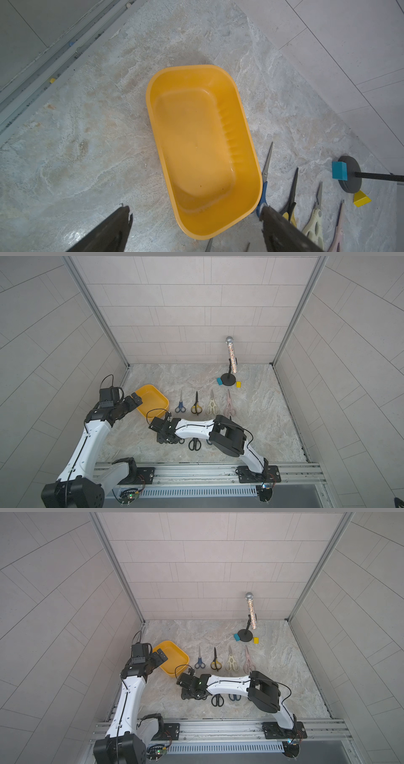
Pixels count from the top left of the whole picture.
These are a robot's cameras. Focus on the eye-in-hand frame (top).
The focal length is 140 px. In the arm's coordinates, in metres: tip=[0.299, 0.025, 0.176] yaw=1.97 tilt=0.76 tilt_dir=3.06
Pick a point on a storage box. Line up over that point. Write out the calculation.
Storage box: pixel (238, 139)
Where the gripper would land: (158, 181)
Error right in the image ≈ 0.138 m
Error up in the image ≈ 0.068 m
Image right, in the arm's axes = (cos(yaw), sin(yaw)) = (cos(1.97), sin(1.97)) = (-0.389, 0.921)
Image up, in the arm's axes = (-sin(yaw), cos(yaw)) = (-0.921, -0.389)
Move = error right * image right + error up * image up = 0.138 * (-0.389, 0.921) + 0.068 * (-0.921, -0.389) = (-0.116, 0.101) m
Target = tip + move = (0.299, 0.025) + (-0.116, 0.101) = (0.183, 0.126) m
Distance to move = sqrt((-0.116)^2 + 0.101^2) = 0.154 m
Lined up before the move (within 0.02 m)? 0.154 >= 0.02, so no
